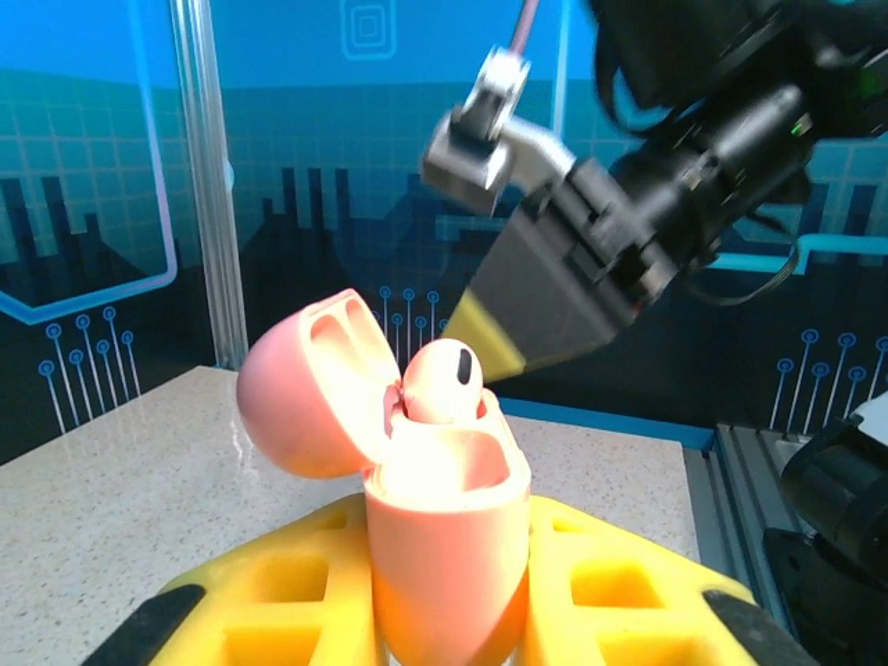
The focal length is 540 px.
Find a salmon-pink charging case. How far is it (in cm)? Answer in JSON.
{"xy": [315, 389], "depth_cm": 5.7}
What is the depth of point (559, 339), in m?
0.196
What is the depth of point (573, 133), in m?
0.638
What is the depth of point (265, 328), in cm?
86.1
